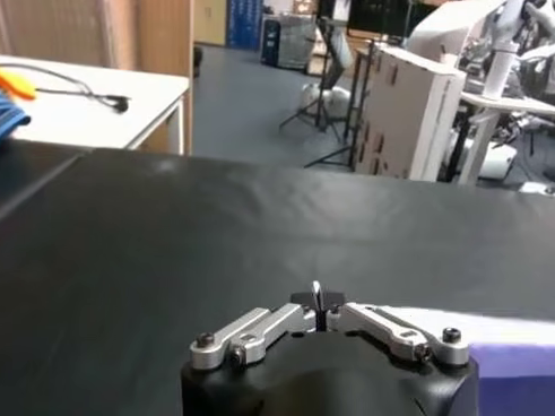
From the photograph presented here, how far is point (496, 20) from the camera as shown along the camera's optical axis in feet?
7.871

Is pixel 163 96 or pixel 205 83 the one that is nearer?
pixel 163 96

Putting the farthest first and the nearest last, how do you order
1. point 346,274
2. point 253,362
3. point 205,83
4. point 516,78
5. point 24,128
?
point 205,83 → point 516,78 → point 24,128 → point 346,274 → point 253,362

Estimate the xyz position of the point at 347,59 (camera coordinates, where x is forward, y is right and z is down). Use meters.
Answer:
(3.518, 0.677, -1.425)

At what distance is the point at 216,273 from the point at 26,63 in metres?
0.993

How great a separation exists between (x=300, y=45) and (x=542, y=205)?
19.521 ft

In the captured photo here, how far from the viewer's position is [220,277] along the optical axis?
1.157 feet

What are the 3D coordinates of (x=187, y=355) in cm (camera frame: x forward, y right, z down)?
(27.6, -6.6, 10.8)

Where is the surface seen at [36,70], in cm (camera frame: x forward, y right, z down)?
(96.8, -60.2, -34.4)

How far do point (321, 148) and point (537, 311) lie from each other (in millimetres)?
2745

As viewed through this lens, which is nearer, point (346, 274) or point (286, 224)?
point (346, 274)

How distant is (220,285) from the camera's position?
344 mm

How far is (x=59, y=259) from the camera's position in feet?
1.168

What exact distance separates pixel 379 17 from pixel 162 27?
44.85 inches

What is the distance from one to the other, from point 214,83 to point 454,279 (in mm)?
4639

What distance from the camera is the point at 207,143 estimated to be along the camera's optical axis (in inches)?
112.86

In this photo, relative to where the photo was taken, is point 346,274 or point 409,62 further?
point 409,62

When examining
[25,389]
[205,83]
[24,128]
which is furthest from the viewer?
[205,83]

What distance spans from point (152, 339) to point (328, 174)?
0.370m

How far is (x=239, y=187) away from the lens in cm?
51.1

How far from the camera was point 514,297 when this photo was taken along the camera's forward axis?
361 mm

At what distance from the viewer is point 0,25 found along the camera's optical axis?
1.715 m

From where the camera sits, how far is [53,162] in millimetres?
526
